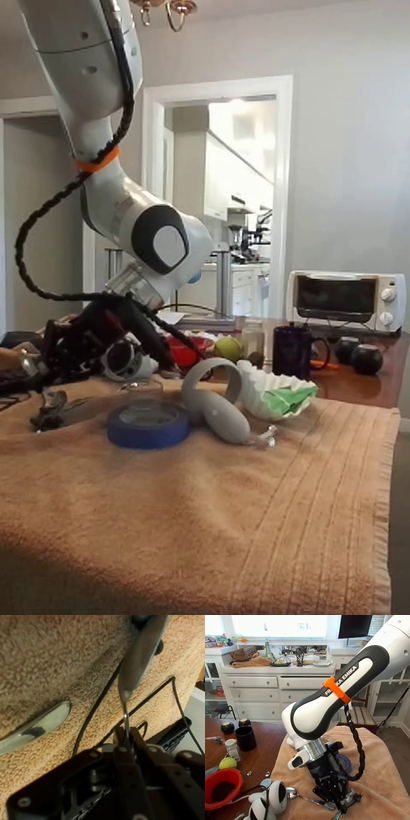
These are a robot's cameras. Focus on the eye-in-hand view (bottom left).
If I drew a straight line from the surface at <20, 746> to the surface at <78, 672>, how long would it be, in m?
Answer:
0.064 meters
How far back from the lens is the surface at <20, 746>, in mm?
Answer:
138 millimeters
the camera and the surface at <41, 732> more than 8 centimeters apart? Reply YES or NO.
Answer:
YES
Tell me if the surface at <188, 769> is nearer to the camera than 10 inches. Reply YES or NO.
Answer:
YES
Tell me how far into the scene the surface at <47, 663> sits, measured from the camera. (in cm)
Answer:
11.5 centimeters
